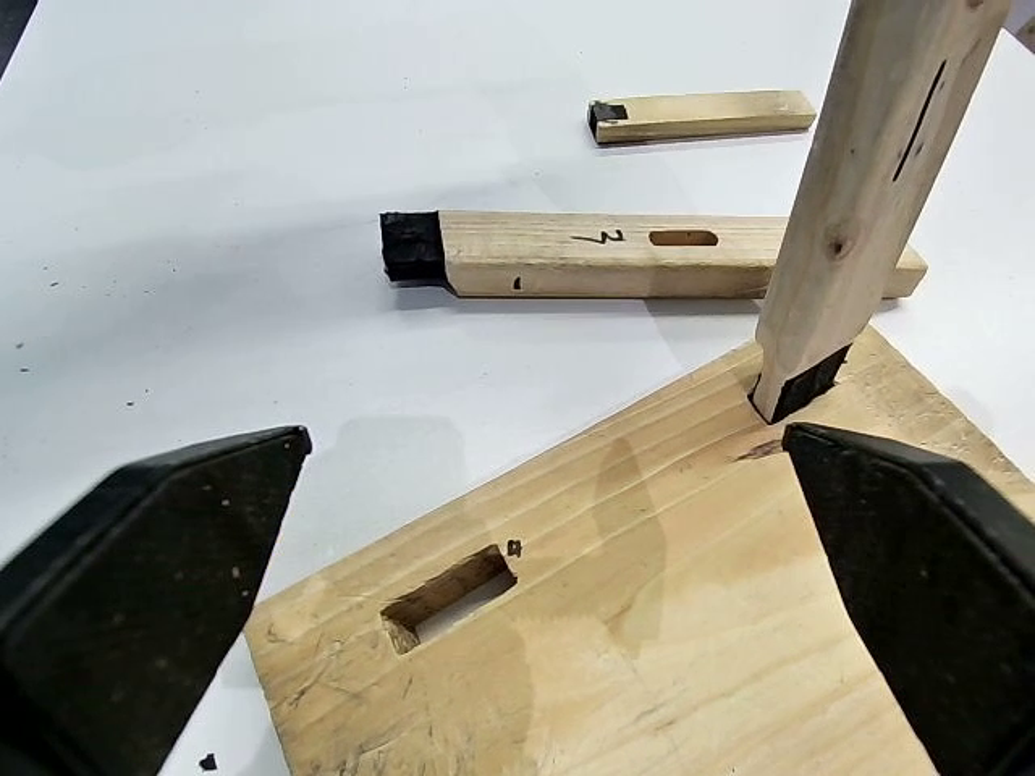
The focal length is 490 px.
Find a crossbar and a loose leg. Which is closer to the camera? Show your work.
Crossbar: pixel (712, 113), depth: about 26.9 cm
Loose leg: pixel (646, 256), depth: about 20.0 cm
Compare the depths: 20.0 < 26.9
Closer: loose leg
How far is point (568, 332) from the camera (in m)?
0.208
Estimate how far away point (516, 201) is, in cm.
24.5
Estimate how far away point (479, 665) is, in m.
0.131
